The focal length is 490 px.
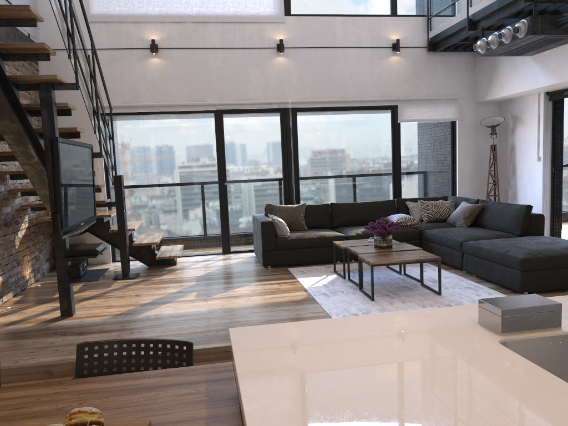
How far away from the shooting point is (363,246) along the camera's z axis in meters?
5.18

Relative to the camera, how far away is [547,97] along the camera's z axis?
259 inches

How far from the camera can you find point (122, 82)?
6588 mm

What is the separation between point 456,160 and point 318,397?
7.05 metres

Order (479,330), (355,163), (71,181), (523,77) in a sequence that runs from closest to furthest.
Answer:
(479,330)
(71,181)
(523,77)
(355,163)

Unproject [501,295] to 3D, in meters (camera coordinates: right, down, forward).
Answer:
(1.92, 0.67, 4.34)

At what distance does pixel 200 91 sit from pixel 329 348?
5916 mm

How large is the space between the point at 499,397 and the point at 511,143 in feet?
23.1

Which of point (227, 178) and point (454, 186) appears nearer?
point (227, 178)

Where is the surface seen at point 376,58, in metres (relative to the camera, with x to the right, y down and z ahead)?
(1.35, -2.35, 7.14)

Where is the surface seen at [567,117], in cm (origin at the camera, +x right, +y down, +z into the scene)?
(2275, -825, 3952)

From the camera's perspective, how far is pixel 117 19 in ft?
21.3

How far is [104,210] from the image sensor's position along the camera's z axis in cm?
661

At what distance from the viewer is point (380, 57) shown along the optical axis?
7.15 m

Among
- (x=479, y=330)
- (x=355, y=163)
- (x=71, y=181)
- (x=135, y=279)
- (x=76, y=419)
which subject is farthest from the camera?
(x=355, y=163)

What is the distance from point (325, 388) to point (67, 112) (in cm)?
408

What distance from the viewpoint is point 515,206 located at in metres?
5.56

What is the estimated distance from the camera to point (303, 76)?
6988 millimetres

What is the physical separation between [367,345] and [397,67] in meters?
6.51

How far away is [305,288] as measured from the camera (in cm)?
492

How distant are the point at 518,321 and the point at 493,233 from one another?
4.38 metres

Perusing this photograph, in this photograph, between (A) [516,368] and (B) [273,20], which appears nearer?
(A) [516,368]
